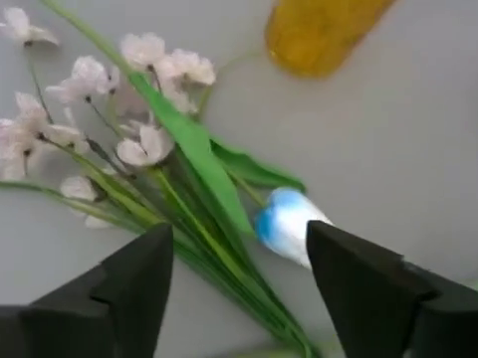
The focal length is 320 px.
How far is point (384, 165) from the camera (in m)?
0.210
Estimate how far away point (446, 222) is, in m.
0.205
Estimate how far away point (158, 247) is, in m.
0.086
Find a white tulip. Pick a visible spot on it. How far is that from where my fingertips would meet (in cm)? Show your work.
Where the fingertips would meet: at (237, 238), depth ≈ 11.0 cm
White tulip: at (288, 225), depth ≈ 17.3 cm
Forward = object depth - fingertip depth = 17.3 - 11.0 = 6.3 cm
Right of the fingertips ≈ 3.3 cm
Down from the fingertips ≈ 0.4 cm
Distance = √(forward² + right² + down²) = √(6.3² + 3.3² + 0.4²) = 7.1 cm
